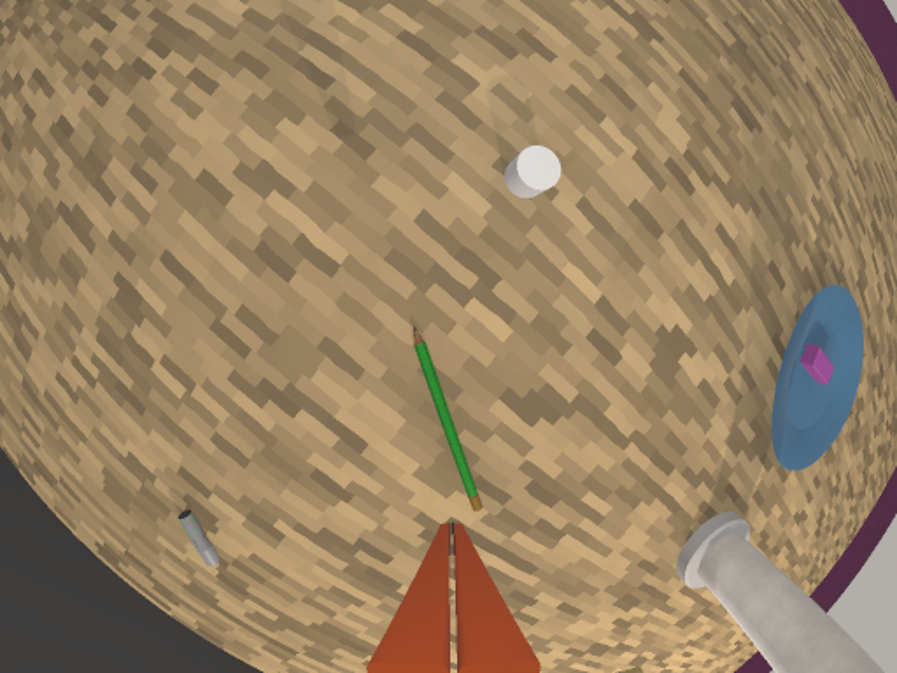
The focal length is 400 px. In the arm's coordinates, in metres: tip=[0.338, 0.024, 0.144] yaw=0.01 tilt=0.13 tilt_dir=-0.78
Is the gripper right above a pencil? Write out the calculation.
Pencil: at (445, 419)
Spot straight below the gripper: (435, 434)
Gap right in the picture ≈ 0.006 m
Gap up in the picture ≈ 0.014 m
Picture right, in the arm's axes = (cos(yaw), sin(yaw)) = (cos(0.01), sin(0.01)) = (1.000, 0.010)
Picture up, in the arm's axes = (-sin(yaw), cos(yaw)) = (-0.010, 1.000)
Move = gap right × picture right + gap up × picture up = 0.006 × (1.000, 0.010) + 0.014 × (-0.010, 1.000) = (0.006, 0.014) m
New position = tip + move = (0.338, 0.024) + (0.006, 0.014) = (0.344, 0.038) m
Distance to move = √(0.006² + 0.014²) = 0.015 m
Lined up (within 0.02 m)? 0.015 < 0.02, so yes
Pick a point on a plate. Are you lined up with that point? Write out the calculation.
Plate: at (801, 395)
Spot straight below the gripper: (435, 434)
Gap right in the picture ≈ 0.373 m
Gap up in the picture ≈ -0.008 m, ignoring height (the point only appears above the landing spot because of the viewpoint)
Picture right, in the arm's axes = (cos(yaw), sin(yaw)) = (cos(0.01), sin(0.01)) = (1.000, 0.010)
Picture up, in the arm's axes = (-sin(yaw), cos(yaw)) = (-0.010, 1.000)
Move = gap right × picture right + gap up × picture up = 0.373 × (1.000, 0.010) + (-0.008) × (-0.010, 1.000) = (0.373, -0.004) m
New position = tip + move = (0.338, 0.024) + (0.373, -0.004) = (0.711, 0.020) m
Distance to move = √(0.373² + (-0.004)²) = 0.373 m
Lined up (within 0.02 m)? 0.373 ≥ 0.02, so no
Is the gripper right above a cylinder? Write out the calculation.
Cylinder: at (533, 172)
Spot straight below the gripper: (435, 434)
Gap right in the picture ≈ 0.057 m
Gap up in the picture ≈ 0.163 m
Picture right, in the arm's axes = (cos(yaw), sin(yaw)) = (cos(0.01), sin(0.01)) = (1.000, 0.010)
Picture up, in the arm's axes = (-sin(yaw), cos(yaw)) = (-0.010, 1.000)
Move = gap right × picture right + gap up × picture up = 0.057 × (1.000, 0.010) + 0.163 × (-0.010, 1.000) = (0.055, 0.164) m
New position = tip + move = (0.338, 0.024) + (0.055, 0.164) = (0.393, 0.188) m
Distance to move = √(0.055² + 0.164²) = 0.173 m
Lined up (within 0.02 m)? 0.173 ≥ 0.02, so no
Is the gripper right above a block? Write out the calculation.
Block: at (817, 363)
Spot straight below the gripper: (435, 434)
Gap right in the picture ≈ 0.363 m
Gap up in the picture ≈ 0.031 m
Picture right, in the arm's axes = (cos(yaw), sin(yaw)) = (cos(0.01), sin(0.01)) = (1.000, 0.010)
Picture up, in the arm's axes = (-sin(yaw), cos(yaw)) = (-0.010, 1.000)
Move = gap right × picture right + gap up × picture up = 0.363 × (1.000, 0.010) + 0.031 × (-0.010, 1.000) = (0.363, 0.035) m
New position = tip + move = (0.338, 0.024) + (0.363, 0.035) = (0.701, 0.059) m
Distance to move = √(0.363² + 0.035²) = 0.365 m
Lined up (within 0.02 m)? 0.365 ≥ 0.02, so no
